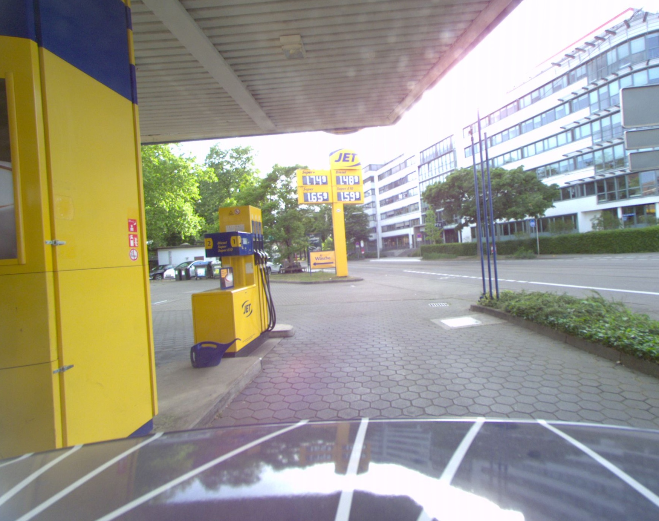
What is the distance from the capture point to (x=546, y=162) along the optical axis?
1473 inches

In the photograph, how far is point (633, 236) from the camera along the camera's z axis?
22.7 meters

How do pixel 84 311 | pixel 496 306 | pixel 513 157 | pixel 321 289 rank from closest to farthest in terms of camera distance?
1. pixel 84 311
2. pixel 496 306
3. pixel 321 289
4. pixel 513 157

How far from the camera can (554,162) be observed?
3630cm

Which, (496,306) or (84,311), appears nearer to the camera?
(84,311)

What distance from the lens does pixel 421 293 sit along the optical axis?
43.6ft

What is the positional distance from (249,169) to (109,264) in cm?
5960

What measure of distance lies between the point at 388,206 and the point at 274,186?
179 feet

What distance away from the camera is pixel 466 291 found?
1304cm

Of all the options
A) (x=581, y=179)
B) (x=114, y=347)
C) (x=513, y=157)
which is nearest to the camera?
(x=114, y=347)

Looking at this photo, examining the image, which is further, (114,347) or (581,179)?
(581,179)

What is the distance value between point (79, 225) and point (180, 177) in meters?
39.5

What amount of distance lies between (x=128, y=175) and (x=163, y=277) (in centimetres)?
3177

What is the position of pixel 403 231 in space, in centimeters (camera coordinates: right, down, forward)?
(1646, -621, 7192)

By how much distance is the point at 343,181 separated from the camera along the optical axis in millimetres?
20880

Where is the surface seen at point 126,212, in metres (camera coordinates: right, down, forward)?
(-1.53, -0.37, 2.82)

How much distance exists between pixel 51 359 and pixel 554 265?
23765mm

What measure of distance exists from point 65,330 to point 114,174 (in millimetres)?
1148

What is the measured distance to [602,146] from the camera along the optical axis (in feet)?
102

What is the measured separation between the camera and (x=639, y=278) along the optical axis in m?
12.2

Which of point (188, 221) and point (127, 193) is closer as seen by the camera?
point (127, 193)

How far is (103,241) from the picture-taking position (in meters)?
2.61

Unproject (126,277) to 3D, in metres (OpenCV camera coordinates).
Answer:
(-1.51, 0.12, 2.79)
